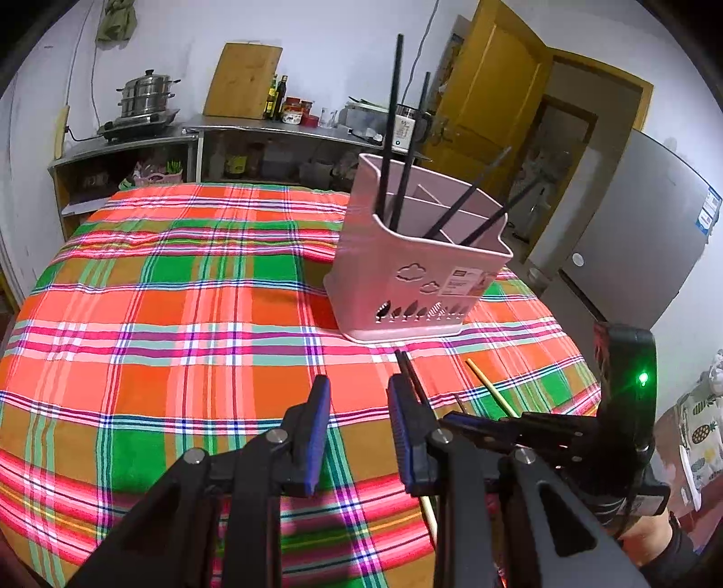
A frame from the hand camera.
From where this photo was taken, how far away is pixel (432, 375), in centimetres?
24.1 centimetres.
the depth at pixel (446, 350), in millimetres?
269 millimetres.
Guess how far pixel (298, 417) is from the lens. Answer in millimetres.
91 millimetres.
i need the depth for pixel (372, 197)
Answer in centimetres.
19.1 centimetres.
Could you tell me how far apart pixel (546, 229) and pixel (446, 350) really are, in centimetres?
306.0 centimetres.
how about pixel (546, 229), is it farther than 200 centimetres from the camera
Yes.
